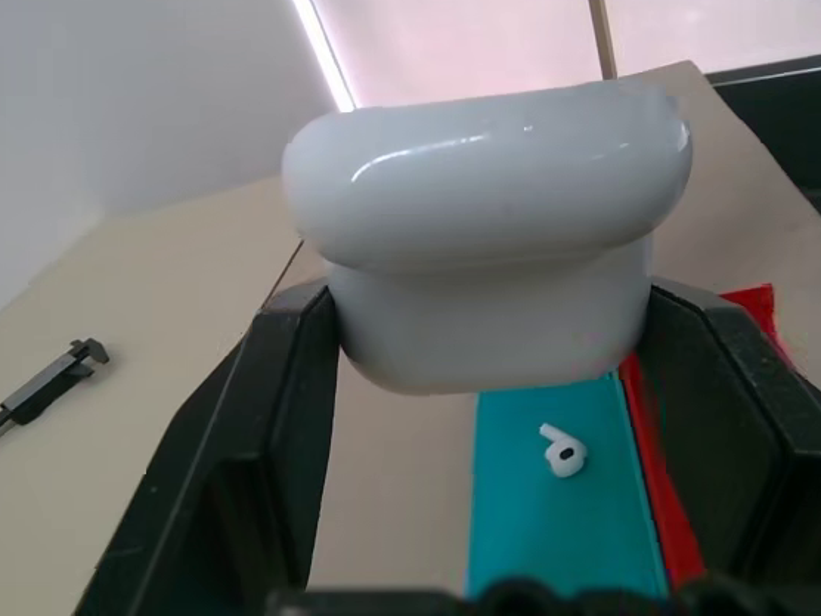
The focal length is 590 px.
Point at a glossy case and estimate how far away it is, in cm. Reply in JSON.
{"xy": [489, 247], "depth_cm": 7.1}
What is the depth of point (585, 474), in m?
0.235
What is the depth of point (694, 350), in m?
0.075
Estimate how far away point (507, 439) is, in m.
0.263
